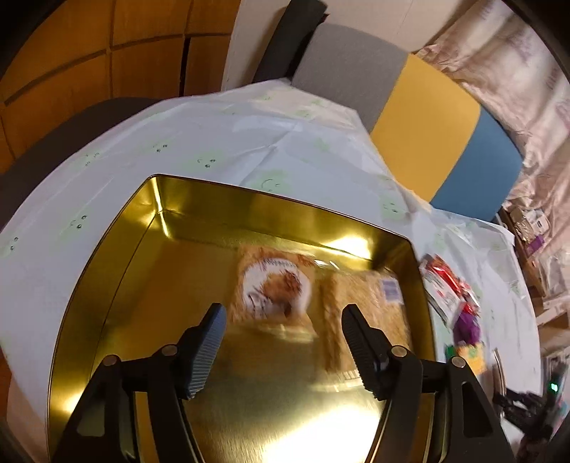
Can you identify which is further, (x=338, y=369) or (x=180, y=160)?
(x=180, y=160)

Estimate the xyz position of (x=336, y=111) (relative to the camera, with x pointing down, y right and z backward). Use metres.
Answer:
(-0.424, 0.168, -0.569)

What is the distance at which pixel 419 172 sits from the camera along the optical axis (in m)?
0.734

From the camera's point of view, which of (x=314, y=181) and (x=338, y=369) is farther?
(x=314, y=181)

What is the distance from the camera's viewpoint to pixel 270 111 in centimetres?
42.0

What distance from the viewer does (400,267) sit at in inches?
8.11

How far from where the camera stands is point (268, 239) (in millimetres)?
221

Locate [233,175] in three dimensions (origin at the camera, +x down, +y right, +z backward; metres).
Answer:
(-0.095, -0.064, -0.268)

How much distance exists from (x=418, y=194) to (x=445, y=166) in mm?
181

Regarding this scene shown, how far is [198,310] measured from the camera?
168 mm

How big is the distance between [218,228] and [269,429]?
192 millimetres

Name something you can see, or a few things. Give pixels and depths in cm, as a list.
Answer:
- gold tin (106, 256): 13.3 cm
- white tablecloth (213, 142): 30.0 cm

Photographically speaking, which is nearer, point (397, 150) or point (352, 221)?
point (352, 221)

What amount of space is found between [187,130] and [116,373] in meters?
0.373

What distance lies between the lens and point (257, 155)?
30.2 cm

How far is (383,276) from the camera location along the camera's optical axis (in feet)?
0.631

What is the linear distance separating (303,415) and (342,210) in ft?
0.786

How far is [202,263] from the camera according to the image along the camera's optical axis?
193 millimetres
